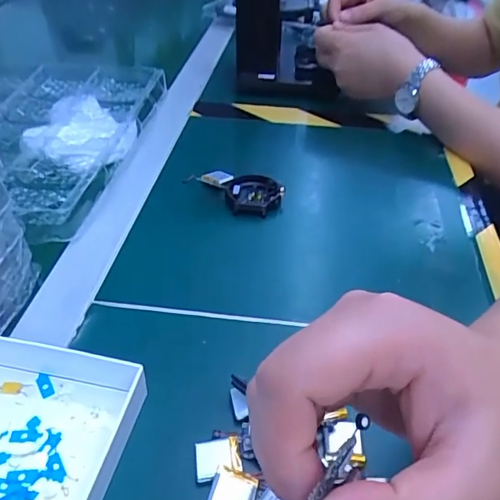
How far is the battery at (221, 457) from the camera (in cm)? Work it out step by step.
Edges: (196, 468), (241, 459)
True size ≈ 2.4 cm
Size in pixels = sqrt((241 - 196)^2 + (468 - 459)^2) = 46 px
Focal length ≈ 490 px
Distance from the camera = focal length * true size / size in pixels = 490 * 2.4 / 46 = 25.6 cm
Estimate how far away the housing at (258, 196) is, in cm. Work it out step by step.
Edges: (224, 194), (284, 194)
True size ≈ 5.3 cm
Size in pixels = 284 - 224 = 60 px
Distance from the camera = focal length * true size / size in pixels = 490 * 5.3 / 60 = 43.3 cm
